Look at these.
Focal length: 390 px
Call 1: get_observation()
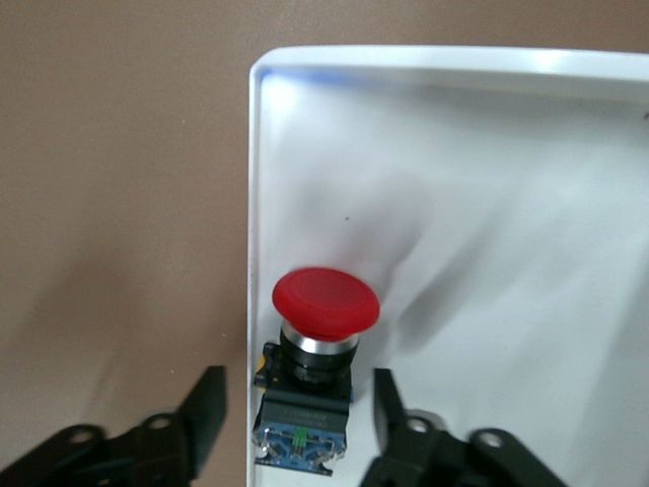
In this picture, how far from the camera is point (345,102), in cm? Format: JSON {"estimate_cm": 14.0}
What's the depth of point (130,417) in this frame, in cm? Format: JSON {"estimate_cm": 37.1}
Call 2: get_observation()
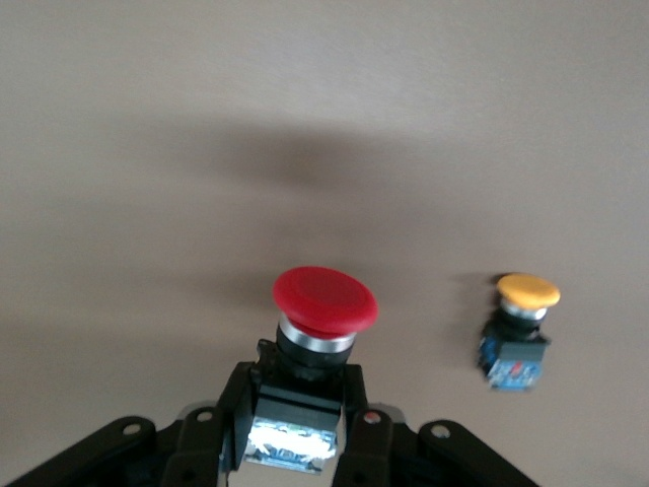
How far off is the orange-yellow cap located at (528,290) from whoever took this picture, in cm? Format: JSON {"estimate_cm": 26.6}
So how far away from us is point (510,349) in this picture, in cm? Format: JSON {"estimate_cm": 27.2}
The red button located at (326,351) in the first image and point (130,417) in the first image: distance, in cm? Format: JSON {"estimate_cm": 32.0}
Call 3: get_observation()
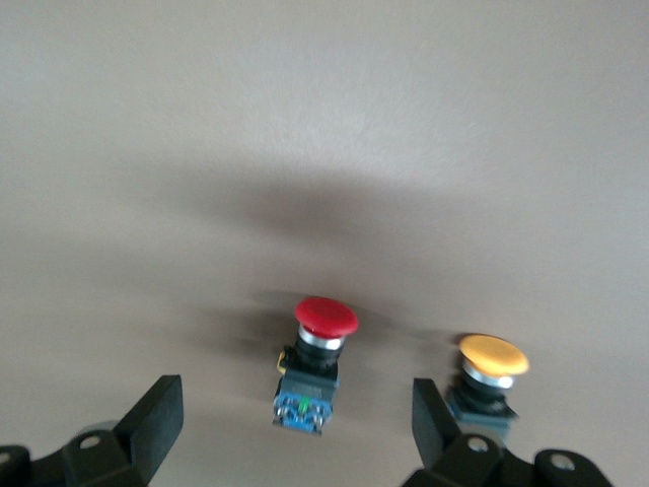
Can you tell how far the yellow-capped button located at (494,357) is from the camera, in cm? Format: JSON {"estimate_cm": 23.7}
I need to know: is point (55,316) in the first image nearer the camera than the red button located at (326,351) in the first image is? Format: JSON {"estimate": false}
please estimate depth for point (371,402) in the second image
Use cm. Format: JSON {"estimate_cm": 31.8}
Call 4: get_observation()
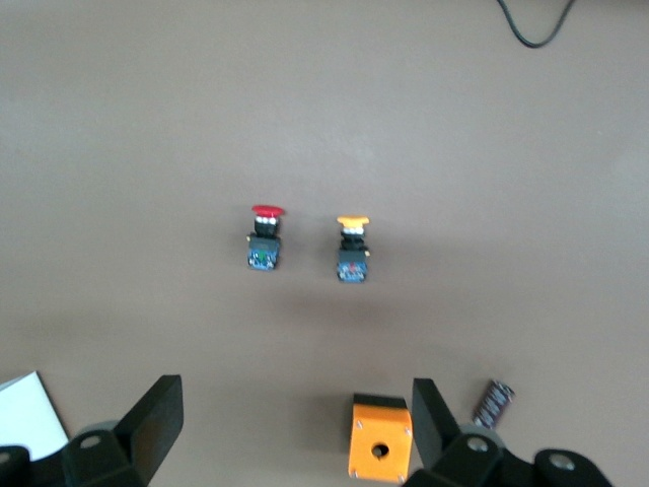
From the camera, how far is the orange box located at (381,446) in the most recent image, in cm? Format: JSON {"estimate_cm": 48.4}
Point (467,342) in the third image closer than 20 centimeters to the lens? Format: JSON {"estimate": false}
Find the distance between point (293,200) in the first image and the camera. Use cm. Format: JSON {"estimate_cm": 15.4}
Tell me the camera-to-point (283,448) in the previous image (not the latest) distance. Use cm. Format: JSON {"estimate_cm": 28.0}
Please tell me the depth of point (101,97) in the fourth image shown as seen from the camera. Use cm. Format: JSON {"estimate_cm": 49.4}
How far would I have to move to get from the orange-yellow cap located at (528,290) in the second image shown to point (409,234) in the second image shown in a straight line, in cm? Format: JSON {"estimate_cm": 8.9}
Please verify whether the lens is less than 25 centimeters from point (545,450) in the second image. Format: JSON {"estimate": false}
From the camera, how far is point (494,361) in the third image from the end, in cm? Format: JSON {"estimate_cm": 27.8}
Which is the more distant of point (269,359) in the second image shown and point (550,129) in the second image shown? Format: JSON {"estimate": "point (550,129) in the second image shown"}
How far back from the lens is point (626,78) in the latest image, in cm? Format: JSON {"estimate_cm": 45.8}
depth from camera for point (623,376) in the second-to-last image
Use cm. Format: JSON {"estimate_cm": 26.6}
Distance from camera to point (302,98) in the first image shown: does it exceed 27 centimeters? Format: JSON {"estimate": false}
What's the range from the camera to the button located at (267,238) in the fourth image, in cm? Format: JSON {"estimate_cm": 48.4}
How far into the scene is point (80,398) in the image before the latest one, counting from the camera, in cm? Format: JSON {"estimate_cm": 27.3}
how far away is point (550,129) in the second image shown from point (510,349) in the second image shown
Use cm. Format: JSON {"estimate_cm": 15.0}
